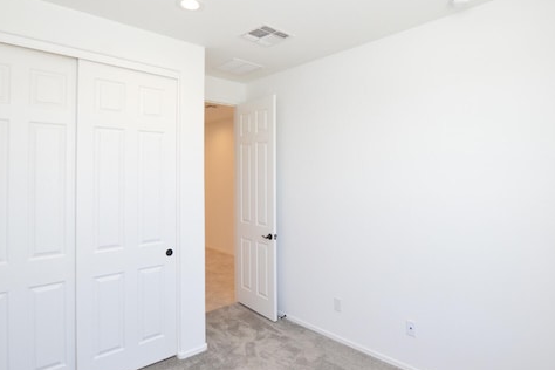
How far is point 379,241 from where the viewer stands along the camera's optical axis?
2850 mm

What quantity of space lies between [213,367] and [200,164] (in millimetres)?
1661

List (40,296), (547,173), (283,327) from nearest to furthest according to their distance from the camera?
(547,173), (40,296), (283,327)

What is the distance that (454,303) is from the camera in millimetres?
2407

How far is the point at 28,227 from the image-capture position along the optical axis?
228cm

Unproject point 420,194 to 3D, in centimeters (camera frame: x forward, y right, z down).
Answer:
(256, 111, 7)

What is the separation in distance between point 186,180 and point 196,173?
11 centimetres

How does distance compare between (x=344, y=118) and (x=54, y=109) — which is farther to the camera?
(x=344, y=118)

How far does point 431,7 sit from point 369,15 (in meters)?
0.42

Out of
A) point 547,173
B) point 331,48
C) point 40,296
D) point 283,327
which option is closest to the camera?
point 547,173

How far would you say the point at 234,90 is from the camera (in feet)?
13.4

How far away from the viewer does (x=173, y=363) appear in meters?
2.84

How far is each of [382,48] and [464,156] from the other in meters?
1.13

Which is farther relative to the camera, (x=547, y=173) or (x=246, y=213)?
(x=246, y=213)

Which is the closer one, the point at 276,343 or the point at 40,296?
the point at 40,296

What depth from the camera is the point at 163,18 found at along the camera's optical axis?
2412 millimetres

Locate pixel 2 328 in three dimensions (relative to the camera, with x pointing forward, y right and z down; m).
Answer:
(2.23, -1.73, 0.90)

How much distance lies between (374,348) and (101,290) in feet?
7.38

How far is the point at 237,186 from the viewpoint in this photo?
13.5 feet

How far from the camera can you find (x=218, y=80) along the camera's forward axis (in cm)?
392

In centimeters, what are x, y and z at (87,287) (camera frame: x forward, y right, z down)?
(250, -137, 73)

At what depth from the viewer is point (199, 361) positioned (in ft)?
9.44

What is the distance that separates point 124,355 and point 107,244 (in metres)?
0.88
